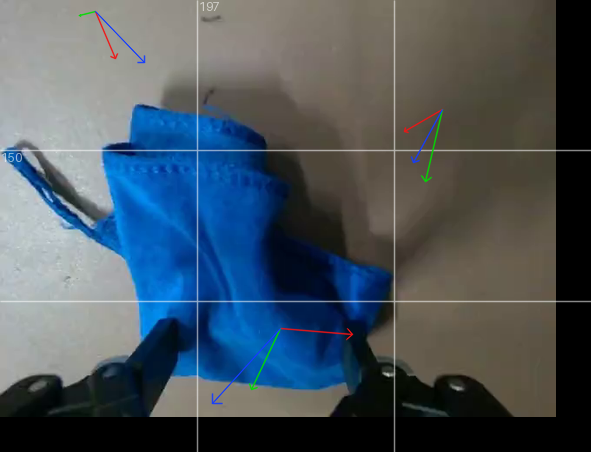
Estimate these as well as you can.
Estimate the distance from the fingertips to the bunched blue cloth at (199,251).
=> Roughly 52 mm
